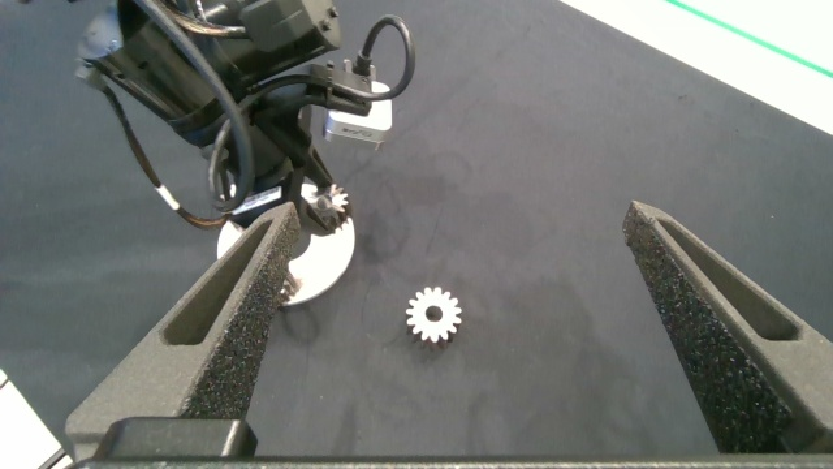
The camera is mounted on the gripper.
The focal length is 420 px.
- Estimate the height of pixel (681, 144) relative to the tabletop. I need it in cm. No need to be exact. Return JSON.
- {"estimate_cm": 0}
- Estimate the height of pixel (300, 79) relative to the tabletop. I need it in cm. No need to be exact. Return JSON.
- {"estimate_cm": 21}
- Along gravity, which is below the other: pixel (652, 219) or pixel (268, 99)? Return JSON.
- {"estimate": "pixel (268, 99)"}
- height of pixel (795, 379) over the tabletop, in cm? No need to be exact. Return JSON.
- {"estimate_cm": 33}
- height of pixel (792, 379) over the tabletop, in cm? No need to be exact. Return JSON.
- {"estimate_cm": 33}
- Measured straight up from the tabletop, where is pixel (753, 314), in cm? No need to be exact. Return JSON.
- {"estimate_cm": 32}
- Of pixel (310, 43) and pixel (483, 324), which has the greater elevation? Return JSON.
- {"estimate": "pixel (310, 43)"}
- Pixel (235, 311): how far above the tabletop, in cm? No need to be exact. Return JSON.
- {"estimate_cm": 31}
